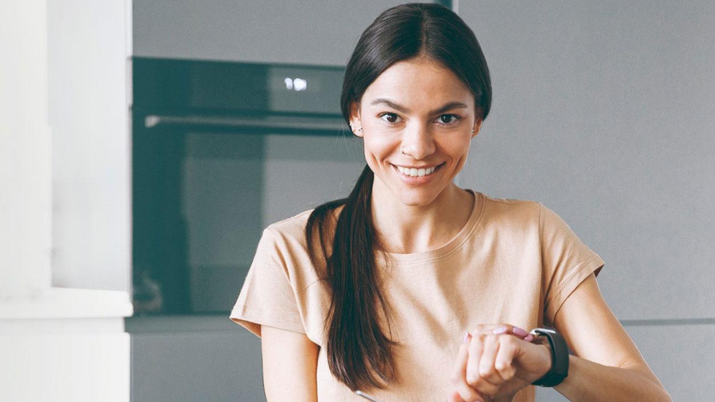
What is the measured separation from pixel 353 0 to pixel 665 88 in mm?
848

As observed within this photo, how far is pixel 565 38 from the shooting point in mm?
2463

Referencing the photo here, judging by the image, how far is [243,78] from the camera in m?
2.17

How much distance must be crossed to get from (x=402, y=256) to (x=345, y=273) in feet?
0.33

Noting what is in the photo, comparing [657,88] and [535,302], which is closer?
[535,302]

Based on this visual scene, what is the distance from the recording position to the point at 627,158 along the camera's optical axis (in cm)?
250

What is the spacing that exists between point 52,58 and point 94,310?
20.3 inches

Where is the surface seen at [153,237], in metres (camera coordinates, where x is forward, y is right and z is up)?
(2.07, -0.41, -0.07)

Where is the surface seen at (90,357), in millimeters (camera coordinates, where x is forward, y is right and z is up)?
(2011, -527, -310)

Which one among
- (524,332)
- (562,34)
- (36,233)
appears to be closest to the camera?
(524,332)

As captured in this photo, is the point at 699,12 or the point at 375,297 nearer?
the point at 375,297

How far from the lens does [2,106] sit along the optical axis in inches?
80.2

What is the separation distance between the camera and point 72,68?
2.07m

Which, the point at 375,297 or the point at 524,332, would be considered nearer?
the point at 524,332

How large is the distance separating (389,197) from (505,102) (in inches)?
31.2

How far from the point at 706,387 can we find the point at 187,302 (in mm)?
1325

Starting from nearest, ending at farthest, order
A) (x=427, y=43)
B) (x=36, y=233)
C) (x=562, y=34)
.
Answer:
(x=427, y=43)
(x=36, y=233)
(x=562, y=34)

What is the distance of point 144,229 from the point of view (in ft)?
6.76

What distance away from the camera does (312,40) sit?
224 centimetres

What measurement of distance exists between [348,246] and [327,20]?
77 cm

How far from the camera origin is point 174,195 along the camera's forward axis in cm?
209

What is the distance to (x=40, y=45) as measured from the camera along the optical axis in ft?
6.82

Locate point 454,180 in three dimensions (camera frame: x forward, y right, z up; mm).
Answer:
(2361, 226, 48)
